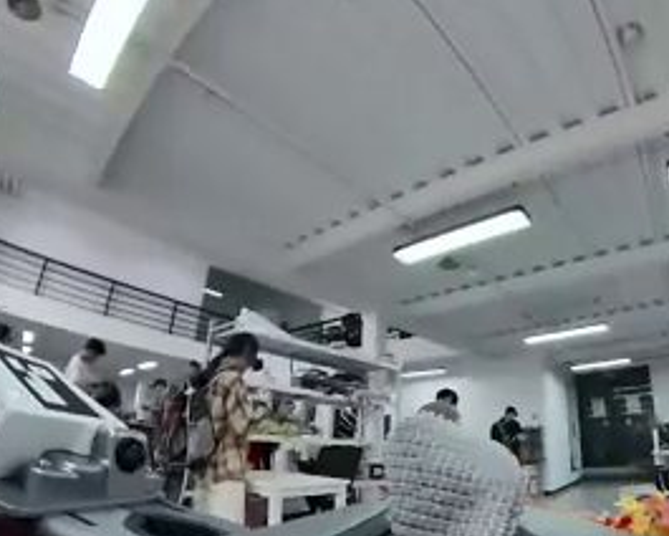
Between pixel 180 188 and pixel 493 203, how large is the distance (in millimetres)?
2733

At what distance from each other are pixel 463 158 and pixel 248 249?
99.13 inches

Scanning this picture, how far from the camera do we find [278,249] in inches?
168.73

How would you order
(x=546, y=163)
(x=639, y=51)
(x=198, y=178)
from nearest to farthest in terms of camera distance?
1. (x=639, y=51)
2. (x=546, y=163)
3. (x=198, y=178)

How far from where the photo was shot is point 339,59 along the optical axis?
2.100 meters

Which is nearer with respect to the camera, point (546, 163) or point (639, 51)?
point (639, 51)

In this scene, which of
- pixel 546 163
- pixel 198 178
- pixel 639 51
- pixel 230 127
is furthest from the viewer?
pixel 198 178

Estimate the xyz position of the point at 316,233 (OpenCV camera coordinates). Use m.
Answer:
(-0.181, -0.342, 3.912)

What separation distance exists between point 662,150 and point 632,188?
1.577 feet

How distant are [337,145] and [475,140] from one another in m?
0.980

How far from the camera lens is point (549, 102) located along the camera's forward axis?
204.3 cm

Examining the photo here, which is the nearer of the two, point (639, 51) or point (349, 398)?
point (639, 51)

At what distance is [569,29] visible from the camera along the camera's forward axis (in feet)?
5.247

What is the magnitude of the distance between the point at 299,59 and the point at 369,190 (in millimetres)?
1292

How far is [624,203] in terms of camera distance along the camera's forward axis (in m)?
2.707

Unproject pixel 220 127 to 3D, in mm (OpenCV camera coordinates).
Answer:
(-818, -981, 2711)

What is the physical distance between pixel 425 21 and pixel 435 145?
93.8 cm

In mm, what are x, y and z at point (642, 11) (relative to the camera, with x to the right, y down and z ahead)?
(1447, -1390, 1359)

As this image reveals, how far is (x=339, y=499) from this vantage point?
7.265 feet

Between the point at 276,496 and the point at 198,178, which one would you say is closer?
the point at 276,496

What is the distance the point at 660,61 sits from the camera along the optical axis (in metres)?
1.543

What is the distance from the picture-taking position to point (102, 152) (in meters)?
2.702

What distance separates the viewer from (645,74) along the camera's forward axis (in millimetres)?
1651
